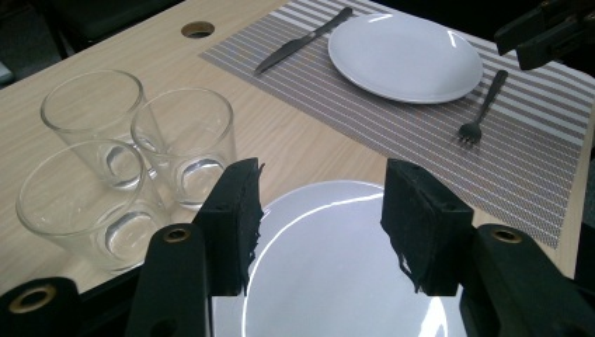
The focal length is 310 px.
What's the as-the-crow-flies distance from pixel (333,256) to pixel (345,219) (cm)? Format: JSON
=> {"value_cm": 3.4}
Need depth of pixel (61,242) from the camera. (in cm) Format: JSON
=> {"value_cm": 17.8}
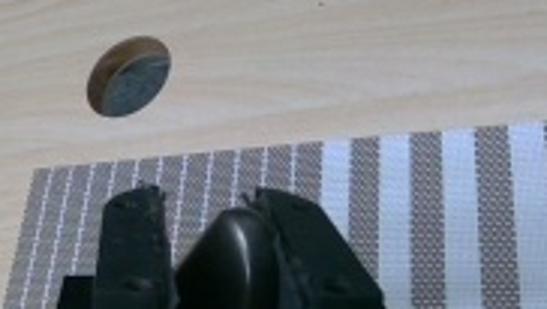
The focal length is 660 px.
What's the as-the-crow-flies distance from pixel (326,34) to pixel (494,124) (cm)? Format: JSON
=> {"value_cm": 8.6}
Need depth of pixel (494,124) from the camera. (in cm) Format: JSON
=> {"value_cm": 26.4}
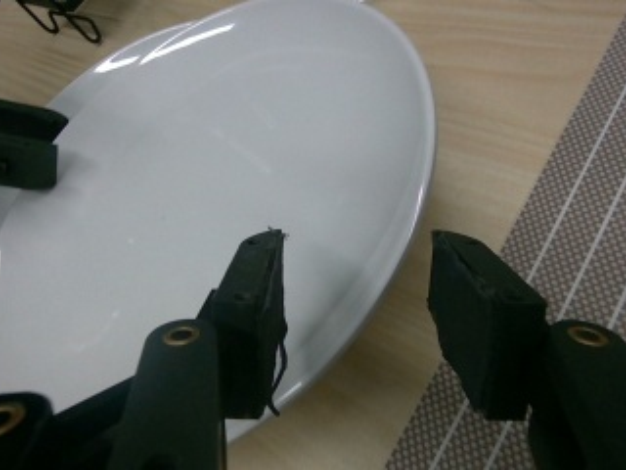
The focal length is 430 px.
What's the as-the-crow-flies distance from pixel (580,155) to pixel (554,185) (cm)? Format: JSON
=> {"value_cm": 1.5}
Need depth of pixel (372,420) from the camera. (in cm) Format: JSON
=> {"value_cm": 13.7}
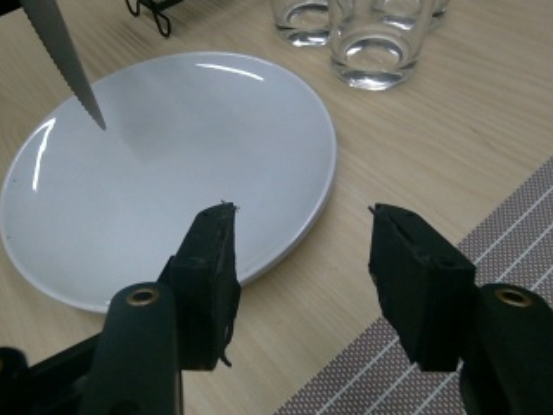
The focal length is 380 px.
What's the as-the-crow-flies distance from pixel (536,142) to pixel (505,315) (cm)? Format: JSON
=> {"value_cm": 21.8}
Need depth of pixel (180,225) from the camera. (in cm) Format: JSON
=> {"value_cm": 21.8}
